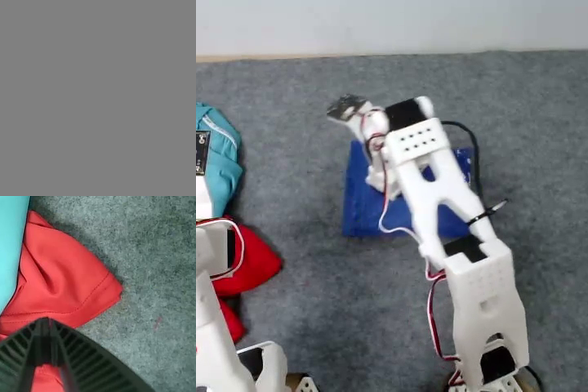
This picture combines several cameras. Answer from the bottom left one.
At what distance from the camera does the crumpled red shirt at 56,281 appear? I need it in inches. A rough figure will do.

9 in.

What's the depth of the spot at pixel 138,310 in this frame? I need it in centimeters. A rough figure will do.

27 cm.

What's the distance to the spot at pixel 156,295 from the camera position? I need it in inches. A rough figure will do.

11 in.

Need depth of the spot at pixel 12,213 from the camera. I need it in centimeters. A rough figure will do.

23 cm.

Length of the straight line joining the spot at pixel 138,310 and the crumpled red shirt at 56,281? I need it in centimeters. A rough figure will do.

8 cm.

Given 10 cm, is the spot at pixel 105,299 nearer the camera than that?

No.

